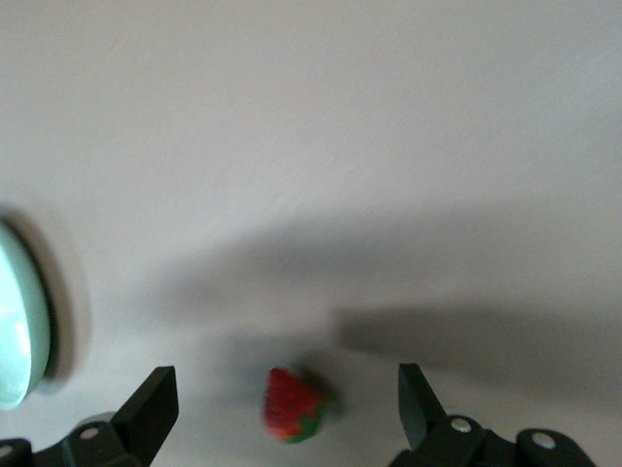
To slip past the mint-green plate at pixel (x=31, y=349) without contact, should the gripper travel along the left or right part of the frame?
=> right
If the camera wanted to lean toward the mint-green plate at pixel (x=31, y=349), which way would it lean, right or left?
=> left
